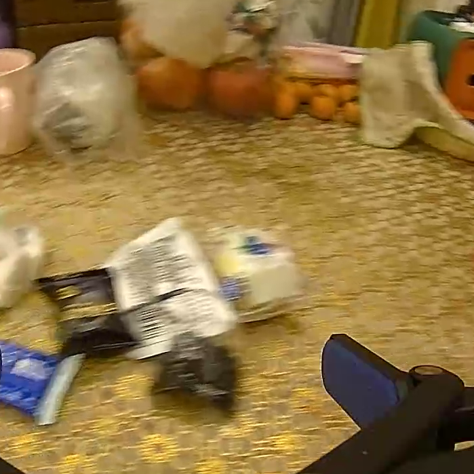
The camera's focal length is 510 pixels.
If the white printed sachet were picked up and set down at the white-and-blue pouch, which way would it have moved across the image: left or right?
right
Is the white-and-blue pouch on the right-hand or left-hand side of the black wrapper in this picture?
right
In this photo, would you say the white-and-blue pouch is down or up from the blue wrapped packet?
up
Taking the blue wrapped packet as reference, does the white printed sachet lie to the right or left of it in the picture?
right
